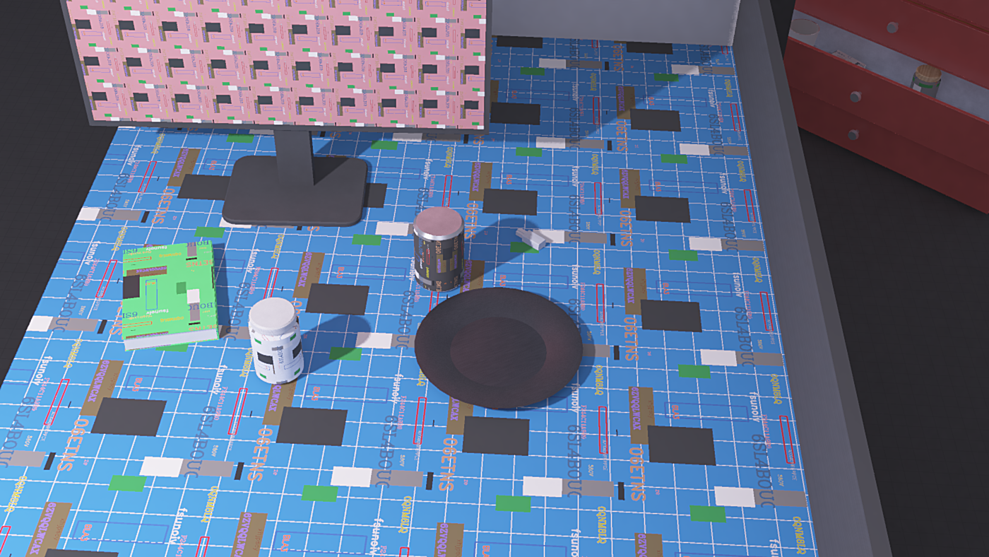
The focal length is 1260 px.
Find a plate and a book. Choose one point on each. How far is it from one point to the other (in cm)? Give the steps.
Plate: pixel (498, 347), depth ≈ 178.2 cm
Book: pixel (169, 295), depth ≈ 181.5 cm
Difference in the image plane ≈ 48.0 cm
Depth difference = 181.5 − 178.2 = 3.3 cm
Distance = √(difference in the image plane² + depth difference²) = √(48.0² + 3.3²) = 48.1 cm
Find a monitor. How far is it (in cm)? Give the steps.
Location: (287, 83)
Opposite edges: (87, 113), (489, 113)
Apparent size = 489 − 87 = 402 px
Real size ≈ 61.4 cm
Distance = focal length × real size / apparent size = 1260 × 61.4 / 402 = 192.4 cm
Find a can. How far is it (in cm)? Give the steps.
Location: (439, 249)
Opposite edges: (439, 206), (439, 291)
Apparent size = 291 − 206 = 85 px
Real size ≈ 12.5 cm
Distance = focal length × real size / apparent size = 1260 × 12.5 / 85 = 185.3 cm
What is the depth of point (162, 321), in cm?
177.5
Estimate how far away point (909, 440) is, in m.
2.659
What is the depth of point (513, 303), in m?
1.838
